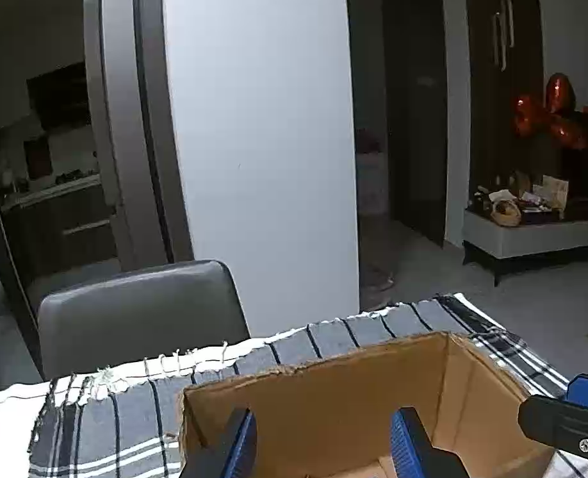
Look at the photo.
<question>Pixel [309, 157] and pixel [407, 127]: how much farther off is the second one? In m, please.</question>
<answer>1.76 m.</answer>
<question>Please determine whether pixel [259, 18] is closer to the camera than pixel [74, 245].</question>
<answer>Yes.</answer>
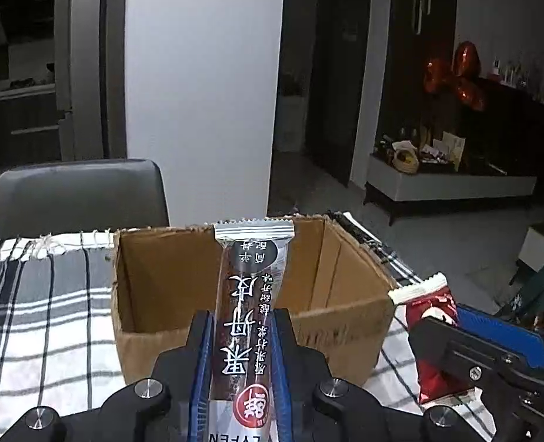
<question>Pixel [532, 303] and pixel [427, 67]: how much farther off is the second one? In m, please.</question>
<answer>1.82 m.</answer>
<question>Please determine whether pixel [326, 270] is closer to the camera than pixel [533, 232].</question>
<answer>Yes.</answer>
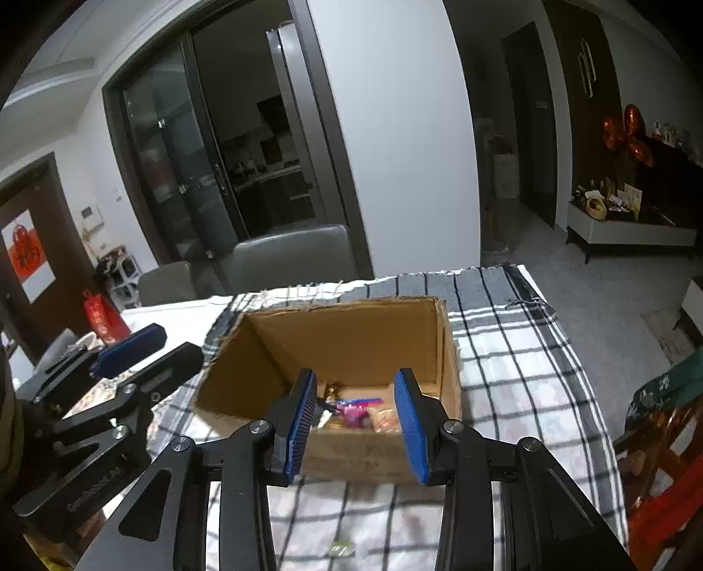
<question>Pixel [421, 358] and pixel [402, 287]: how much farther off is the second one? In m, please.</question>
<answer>0.24 m.</answer>
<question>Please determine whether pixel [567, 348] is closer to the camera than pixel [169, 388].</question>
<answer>No.</answer>
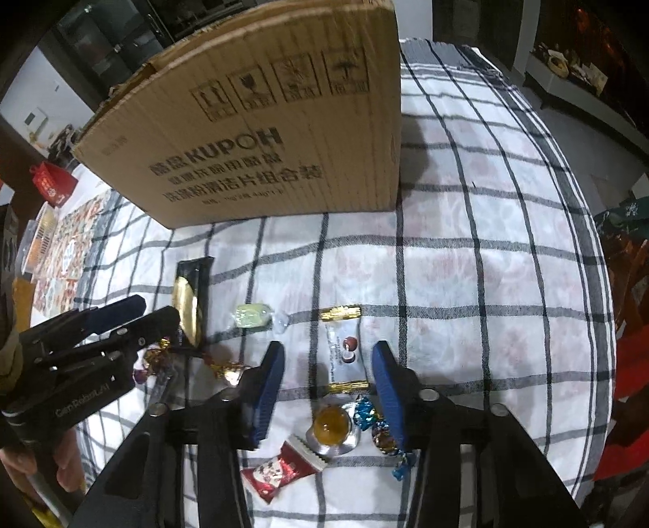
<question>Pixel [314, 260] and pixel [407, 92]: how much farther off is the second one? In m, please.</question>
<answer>0.05 m.</answer>
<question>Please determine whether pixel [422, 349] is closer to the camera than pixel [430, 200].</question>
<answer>Yes.</answer>
